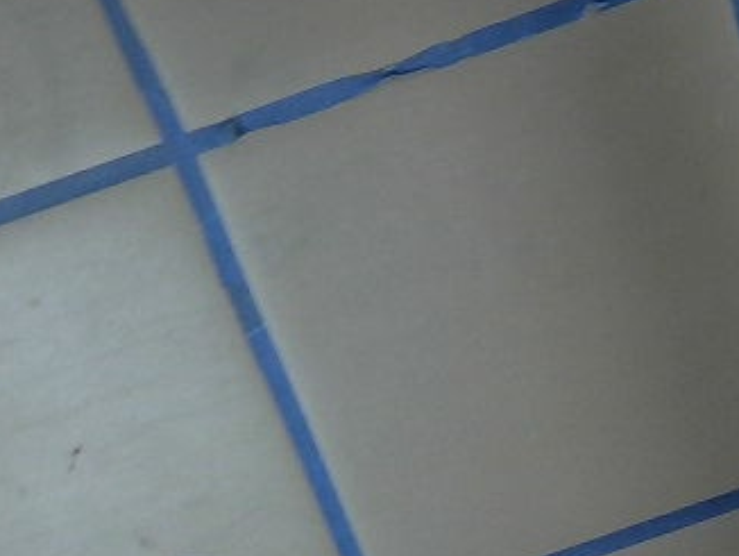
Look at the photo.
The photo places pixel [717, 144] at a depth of 17.1 inches.
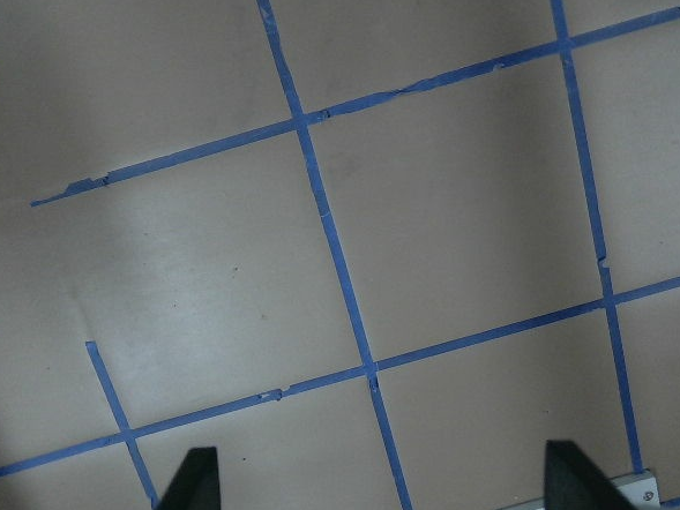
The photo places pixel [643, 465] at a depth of 21.6 inches.
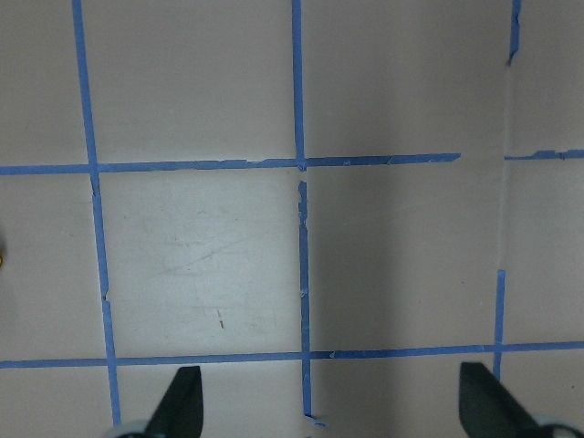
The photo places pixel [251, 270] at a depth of 20.1 inches.
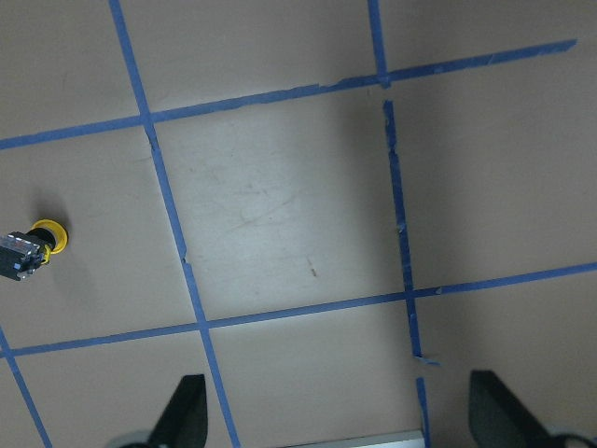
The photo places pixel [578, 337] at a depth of 19.9 inches.
